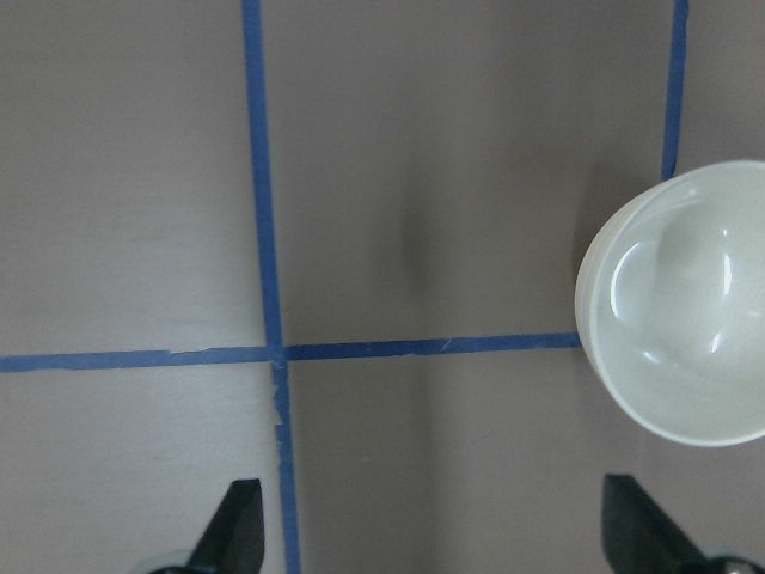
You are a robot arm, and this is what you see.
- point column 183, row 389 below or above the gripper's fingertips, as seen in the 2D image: above
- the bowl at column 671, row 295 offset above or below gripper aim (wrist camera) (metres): 0.03 up
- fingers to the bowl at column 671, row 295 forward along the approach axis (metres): 0.20
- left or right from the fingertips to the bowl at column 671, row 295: right
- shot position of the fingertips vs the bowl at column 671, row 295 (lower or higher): lower
